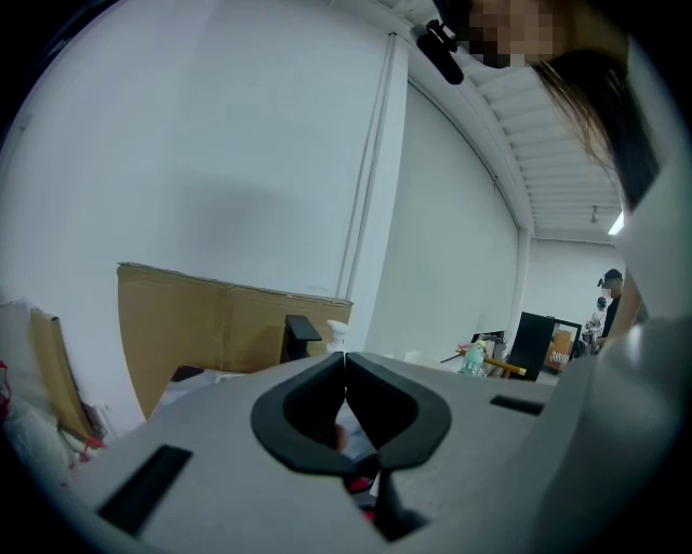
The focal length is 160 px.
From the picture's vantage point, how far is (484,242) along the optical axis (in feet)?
4.46

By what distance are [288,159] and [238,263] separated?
0.29 meters

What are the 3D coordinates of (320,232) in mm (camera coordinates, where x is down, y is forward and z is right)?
(-111, 421, -66)

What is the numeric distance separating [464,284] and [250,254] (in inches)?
58.89

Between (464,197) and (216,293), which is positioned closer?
(216,293)

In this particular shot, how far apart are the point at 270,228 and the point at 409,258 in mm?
705

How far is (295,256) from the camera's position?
0.40 meters

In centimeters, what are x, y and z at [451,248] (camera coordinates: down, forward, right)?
(-18.2, 103.4, 75.4)

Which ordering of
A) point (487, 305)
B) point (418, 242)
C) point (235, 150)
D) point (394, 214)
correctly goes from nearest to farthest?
point (235, 150) → point (394, 214) → point (418, 242) → point (487, 305)

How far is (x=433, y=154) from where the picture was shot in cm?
87.0

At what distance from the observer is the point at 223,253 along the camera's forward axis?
12.51 inches

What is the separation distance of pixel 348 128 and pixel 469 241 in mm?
1305

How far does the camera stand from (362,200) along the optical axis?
45.7 cm

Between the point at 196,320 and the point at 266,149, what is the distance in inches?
17.38

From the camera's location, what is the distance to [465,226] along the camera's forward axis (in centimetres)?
111.9

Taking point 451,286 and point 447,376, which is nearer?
point 447,376

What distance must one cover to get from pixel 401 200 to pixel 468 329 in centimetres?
149.2

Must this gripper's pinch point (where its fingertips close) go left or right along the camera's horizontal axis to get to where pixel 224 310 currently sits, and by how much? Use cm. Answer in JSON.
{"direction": "left", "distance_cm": 27.4}

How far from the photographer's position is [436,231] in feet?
3.05

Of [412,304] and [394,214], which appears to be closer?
[394,214]

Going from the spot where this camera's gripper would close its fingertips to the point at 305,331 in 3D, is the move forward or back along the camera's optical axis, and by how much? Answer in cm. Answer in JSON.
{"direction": "forward", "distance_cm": 14.9}

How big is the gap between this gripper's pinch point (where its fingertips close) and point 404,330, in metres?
0.90

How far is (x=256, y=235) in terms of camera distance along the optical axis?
35.0 centimetres

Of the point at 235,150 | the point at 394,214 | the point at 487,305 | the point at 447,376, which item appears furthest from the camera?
the point at 487,305

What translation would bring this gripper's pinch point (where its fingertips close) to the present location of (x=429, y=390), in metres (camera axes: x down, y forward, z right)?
(-0.002, -0.052, 0.029)

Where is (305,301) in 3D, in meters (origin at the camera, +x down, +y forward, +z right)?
(0.067, 0.385, -0.097)

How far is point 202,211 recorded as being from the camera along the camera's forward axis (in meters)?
0.28
